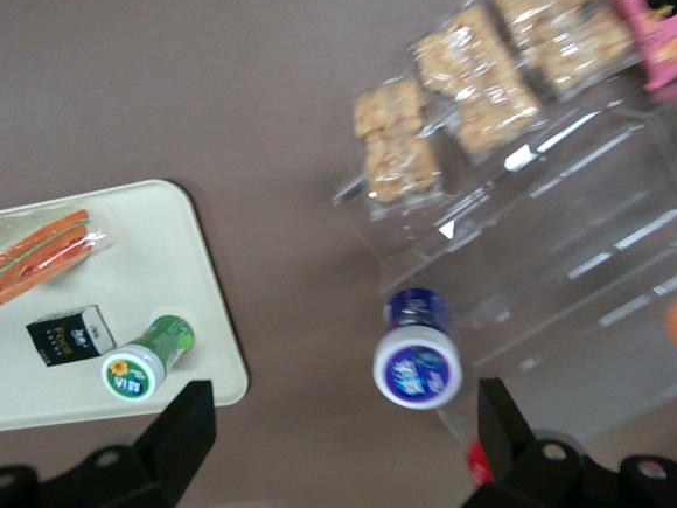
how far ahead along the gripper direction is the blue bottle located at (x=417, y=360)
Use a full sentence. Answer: Along the tool axis, the blue bottle located at (x=417, y=360) sits beyond the tool tip by 12.9 cm.
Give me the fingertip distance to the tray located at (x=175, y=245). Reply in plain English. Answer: Distance from the fingertips to the tray located at (x=175, y=245): 37.9 cm.
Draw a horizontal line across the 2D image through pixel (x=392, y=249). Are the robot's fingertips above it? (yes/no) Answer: No.
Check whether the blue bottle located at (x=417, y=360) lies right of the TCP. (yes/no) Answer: yes
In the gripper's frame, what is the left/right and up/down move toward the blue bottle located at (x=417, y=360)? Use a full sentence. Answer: The sideways and vertical offset from the gripper's axis to the blue bottle located at (x=417, y=360) is 3.4 cm right and 4.8 cm down.
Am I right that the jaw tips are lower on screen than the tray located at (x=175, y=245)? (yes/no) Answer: Yes.
